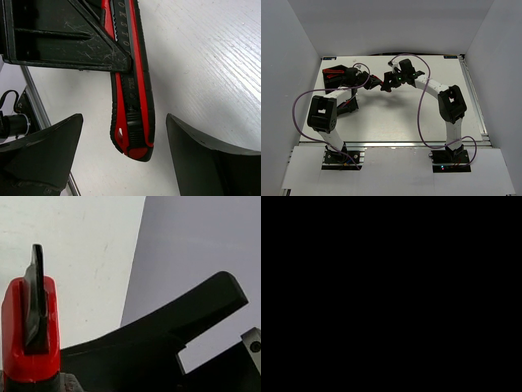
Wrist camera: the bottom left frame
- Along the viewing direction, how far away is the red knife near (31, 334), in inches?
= 4.1
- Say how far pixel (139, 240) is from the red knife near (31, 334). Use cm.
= 73.2
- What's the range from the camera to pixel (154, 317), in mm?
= 221
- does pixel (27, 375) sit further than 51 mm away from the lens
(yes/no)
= yes
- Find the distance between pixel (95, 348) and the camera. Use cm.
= 20.7
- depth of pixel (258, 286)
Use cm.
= 77.6
